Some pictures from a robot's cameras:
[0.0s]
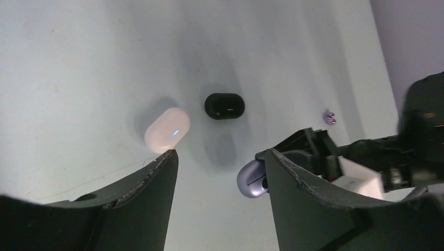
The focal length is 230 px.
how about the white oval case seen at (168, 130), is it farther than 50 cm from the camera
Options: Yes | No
No
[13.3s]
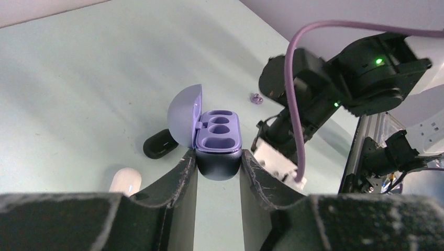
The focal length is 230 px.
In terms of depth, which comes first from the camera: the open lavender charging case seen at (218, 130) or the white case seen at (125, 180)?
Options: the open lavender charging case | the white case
the open lavender charging case
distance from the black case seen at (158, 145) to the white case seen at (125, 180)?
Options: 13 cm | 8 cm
8 cm
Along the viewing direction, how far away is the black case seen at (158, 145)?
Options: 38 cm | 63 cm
38 cm
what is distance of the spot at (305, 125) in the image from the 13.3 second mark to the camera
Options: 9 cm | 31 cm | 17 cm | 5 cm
31 cm
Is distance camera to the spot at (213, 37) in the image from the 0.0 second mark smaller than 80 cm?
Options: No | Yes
Yes
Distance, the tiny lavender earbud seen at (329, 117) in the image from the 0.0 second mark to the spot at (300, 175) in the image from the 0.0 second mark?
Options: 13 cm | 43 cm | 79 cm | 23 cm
43 cm
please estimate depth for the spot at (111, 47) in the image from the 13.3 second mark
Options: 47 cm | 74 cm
47 cm
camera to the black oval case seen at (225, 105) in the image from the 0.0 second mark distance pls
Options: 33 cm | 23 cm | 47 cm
33 cm
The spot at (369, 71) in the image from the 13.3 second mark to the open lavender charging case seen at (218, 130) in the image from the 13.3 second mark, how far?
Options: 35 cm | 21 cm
21 cm
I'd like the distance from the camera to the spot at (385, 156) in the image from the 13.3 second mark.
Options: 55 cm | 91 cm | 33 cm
55 cm
